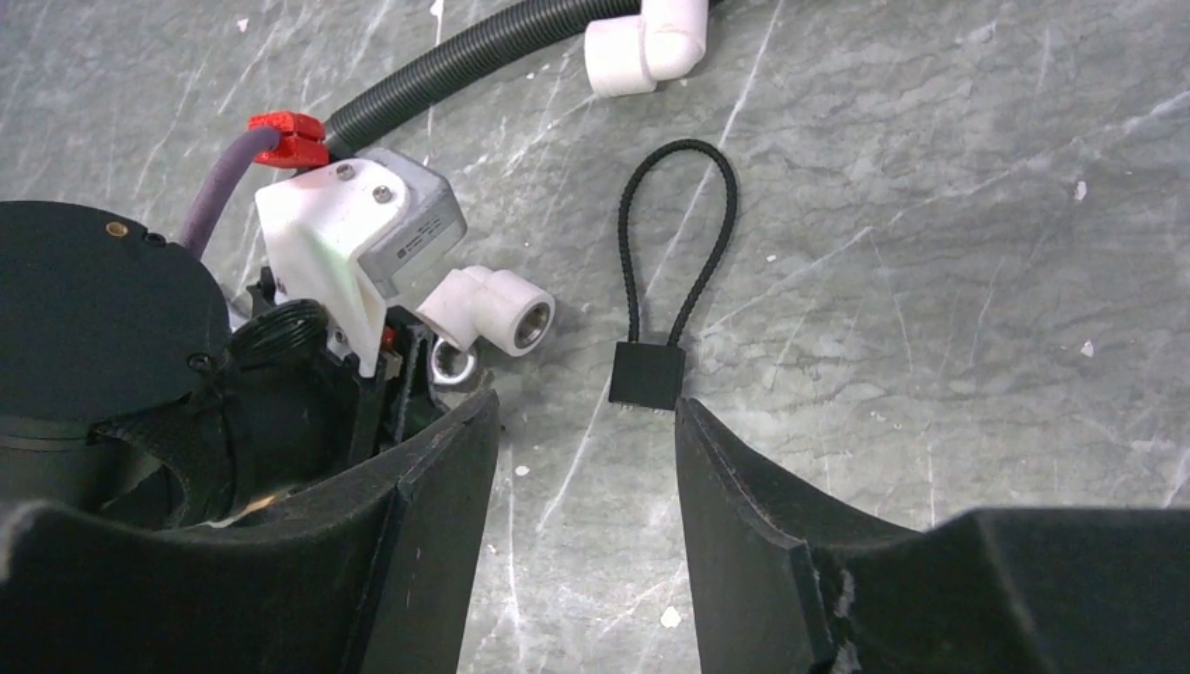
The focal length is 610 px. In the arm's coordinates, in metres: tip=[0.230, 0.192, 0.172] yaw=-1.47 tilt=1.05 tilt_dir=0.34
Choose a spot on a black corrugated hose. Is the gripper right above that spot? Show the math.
Black corrugated hose: pixel (501, 41)
Going straight down, the gripper lands at: (723, 413)
Gap right in the image: about -0.113 m
Gap up in the image: about 0.209 m
Image right, in the arm's axes = (cos(yaw), sin(yaw)) = (cos(-1.47), sin(-1.47)) = (0.101, -0.995)
Image up, in the arm's axes = (-sin(yaw), cos(yaw)) = (0.995, 0.101)
Move = gap right * image right + gap up * image up = -0.113 * (0.101, -0.995) + 0.209 * (0.995, 0.101) = (0.197, 0.134) m
New position = tip + move = (0.230, 0.192) + (0.197, 0.134) = (0.427, 0.326) m
Length of the move = sqrt(0.197^2 + 0.134^2) = 0.238 m
Lined up (within 0.02 m)? 0.238 >= 0.02, so no
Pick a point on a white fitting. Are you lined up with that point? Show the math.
White fitting: pixel (484, 305)
Going straight down, the gripper lands at: (723, 413)
Gap right in the image: about -0.110 m
Gap up in the image: about 0.054 m
Image right, in the arm's axes = (cos(yaw), sin(yaw)) = (cos(-1.47), sin(-1.47)) = (0.101, -0.995)
Image up, in the arm's axes = (-sin(yaw), cos(yaw)) = (0.995, 0.101)
Move = gap right * image right + gap up * image up = -0.110 * (0.101, -0.995) + 0.054 * (0.995, 0.101) = (0.043, 0.115) m
New position = tip + move = (0.230, 0.192) + (0.043, 0.115) = (0.273, 0.307) m
Length of the move = sqrt(0.043^2 + 0.115^2) = 0.123 m
Lined up (within 0.02 m)? 0.123 >= 0.02, so no
